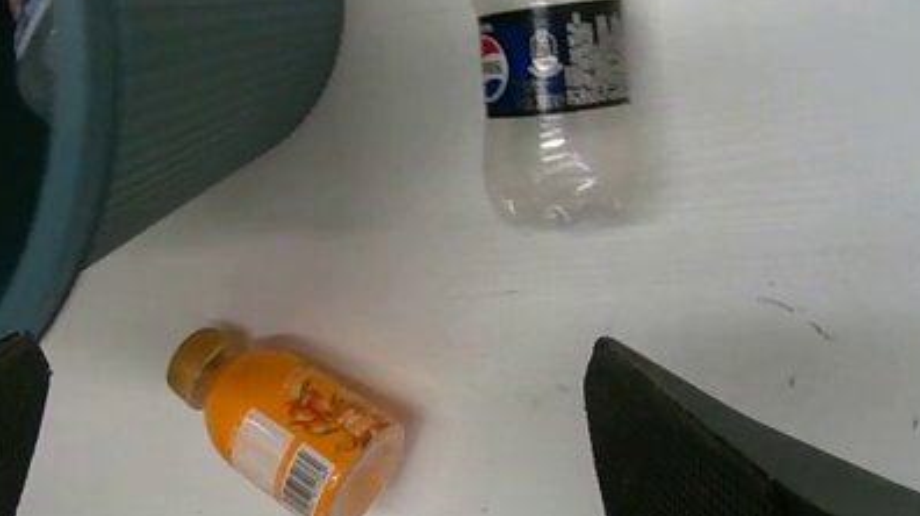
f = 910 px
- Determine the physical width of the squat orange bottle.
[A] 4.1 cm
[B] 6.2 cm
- B
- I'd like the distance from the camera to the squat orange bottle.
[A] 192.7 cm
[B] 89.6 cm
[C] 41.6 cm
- C
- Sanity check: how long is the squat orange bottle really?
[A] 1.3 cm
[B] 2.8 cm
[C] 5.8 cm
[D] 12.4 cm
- D
